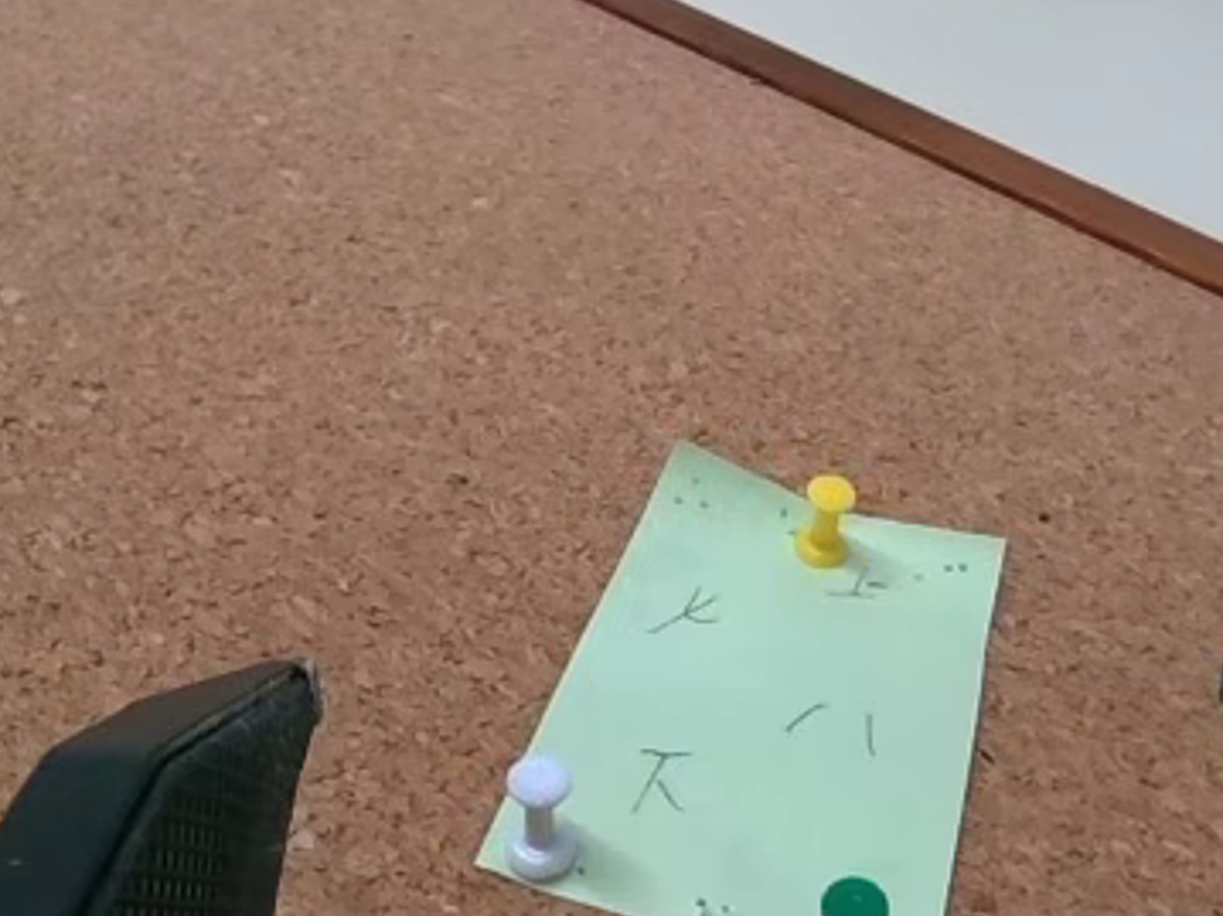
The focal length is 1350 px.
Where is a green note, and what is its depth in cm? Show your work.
Pixel: (781, 733)
Edge pixels: (570, 659), (965, 779)
Span in the image = sqrt((965 - 570)^2 + (779 - 659)^2) = 413 px
Physical span ≈ 5.0 cm
Distance = focal length * physical span / span in the image = 1350 * 5.0 / 413 = 16.3 cm
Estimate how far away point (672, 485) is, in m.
0.194
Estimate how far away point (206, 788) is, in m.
0.080
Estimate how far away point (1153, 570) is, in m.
0.198
